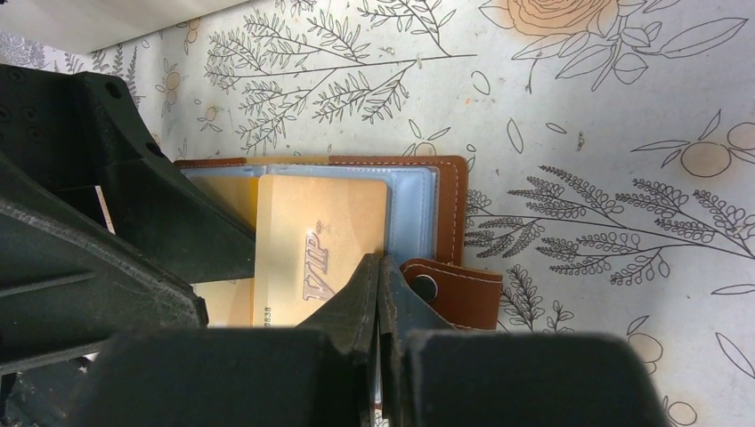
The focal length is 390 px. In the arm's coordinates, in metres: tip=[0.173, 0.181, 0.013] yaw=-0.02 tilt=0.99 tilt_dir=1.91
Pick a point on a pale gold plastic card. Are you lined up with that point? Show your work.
Pale gold plastic card: at (320, 233)
Where the gripper would land if lowered vertically: (393, 262)
Offset right in the picture: about -0.023 m
Offset up in the picture: about 0.013 m
Picture right, in the arm's axes = (cos(yaw), sin(yaw)) = (cos(-0.02), sin(-0.02)) = (1.000, -0.020)
Picture up, in the arm's axes = (-sin(yaw), cos(yaw)) = (0.020, 1.000)
Move = offset right * picture right + offset up * picture up = -0.023 * (1.000, -0.020) + 0.013 * (0.020, 1.000) = (-0.023, 0.013) m
Goal = tip + move = (0.173, 0.181) + (-0.023, 0.013) = (0.150, 0.194) m
Length of the move = sqrt((-0.023)^2 + 0.013^2) = 0.026 m
Lined up (within 0.02 m)? 0.026 >= 0.02, so no
